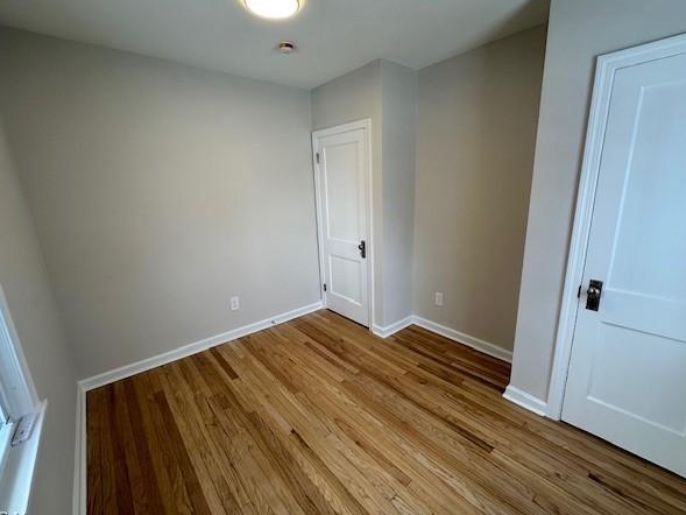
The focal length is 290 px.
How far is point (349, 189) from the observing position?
283 cm

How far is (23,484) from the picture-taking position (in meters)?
0.87

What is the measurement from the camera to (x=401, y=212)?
2.74 m

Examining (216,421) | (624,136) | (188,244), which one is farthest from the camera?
(188,244)

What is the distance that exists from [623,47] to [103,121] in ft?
9.91

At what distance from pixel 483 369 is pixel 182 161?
9.62 ft

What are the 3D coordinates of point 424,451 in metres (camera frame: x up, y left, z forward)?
(-1.07, -0.45, 1.63)

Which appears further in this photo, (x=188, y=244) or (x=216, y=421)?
(x=188, y=244)

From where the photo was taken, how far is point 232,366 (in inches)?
96.8

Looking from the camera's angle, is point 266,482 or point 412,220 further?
point 412,220

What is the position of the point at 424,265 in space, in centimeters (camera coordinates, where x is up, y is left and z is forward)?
(-7, -81, 288)

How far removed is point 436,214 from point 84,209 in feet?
9.01

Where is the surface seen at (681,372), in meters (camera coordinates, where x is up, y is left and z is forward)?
(-0.54, -1.59, 1.37)

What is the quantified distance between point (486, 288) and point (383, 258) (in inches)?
35.4

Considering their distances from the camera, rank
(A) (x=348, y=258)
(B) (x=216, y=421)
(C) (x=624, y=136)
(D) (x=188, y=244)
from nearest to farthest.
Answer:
(C) (x=624, y=136) → (B) (x=216, y=421) → (D) (x=188, y=244) → (A) (x=348, y=258)

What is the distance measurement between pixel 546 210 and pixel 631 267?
18.2 inches

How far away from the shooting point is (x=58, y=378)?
1621 millimetres

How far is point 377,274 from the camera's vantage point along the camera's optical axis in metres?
2.76

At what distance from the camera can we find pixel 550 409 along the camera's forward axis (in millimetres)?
1799

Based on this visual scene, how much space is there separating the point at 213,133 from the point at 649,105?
9.10ft

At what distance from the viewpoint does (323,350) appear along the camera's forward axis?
2653 millimetres

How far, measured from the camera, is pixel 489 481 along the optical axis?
1.45 m

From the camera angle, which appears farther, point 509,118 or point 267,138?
point 267,138
